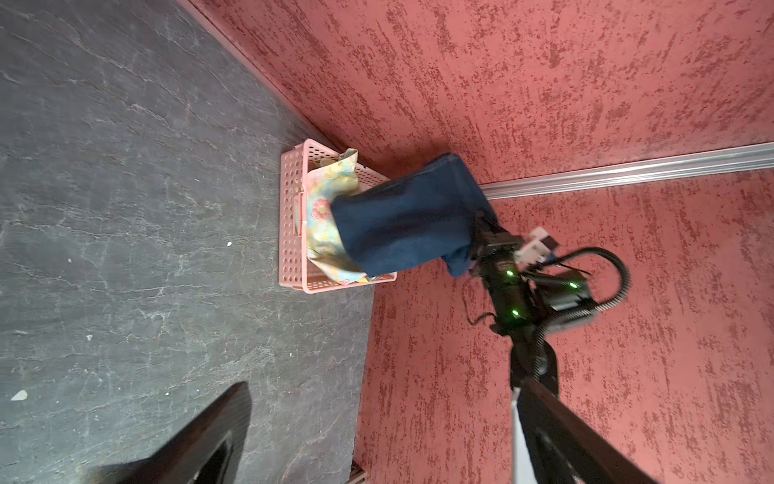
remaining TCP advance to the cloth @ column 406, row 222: 340 millimeters
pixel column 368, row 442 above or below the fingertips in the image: below
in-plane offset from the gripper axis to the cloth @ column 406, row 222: right: 37 millimeters / down: 87 millimeters
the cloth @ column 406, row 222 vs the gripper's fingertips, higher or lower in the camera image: higher
